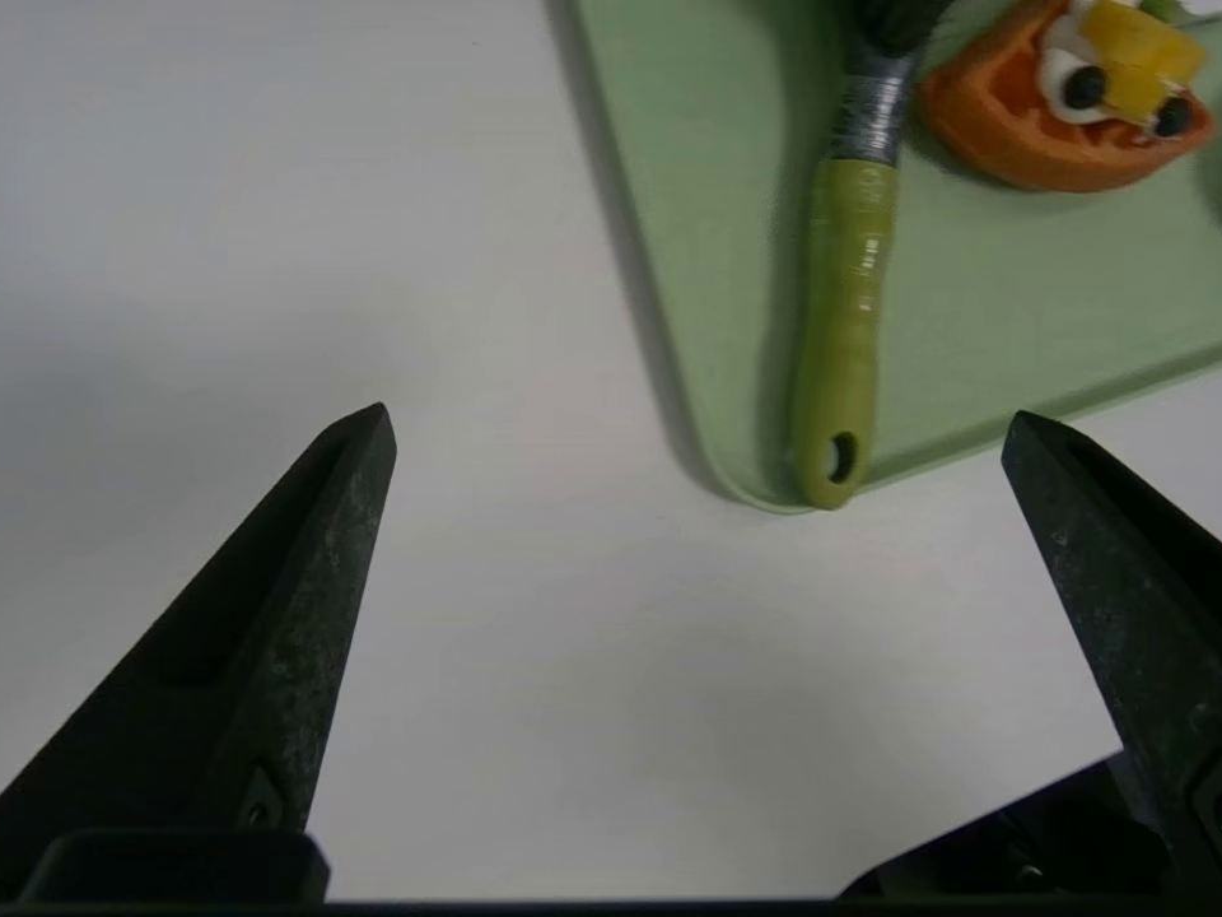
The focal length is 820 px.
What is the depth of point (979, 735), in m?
0.318
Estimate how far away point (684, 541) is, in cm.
28.5
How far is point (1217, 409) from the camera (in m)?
0.340
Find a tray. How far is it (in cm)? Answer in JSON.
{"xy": [1050, 313], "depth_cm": 31.6}
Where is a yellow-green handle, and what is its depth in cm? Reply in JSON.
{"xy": [853, 205], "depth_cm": 26.6}
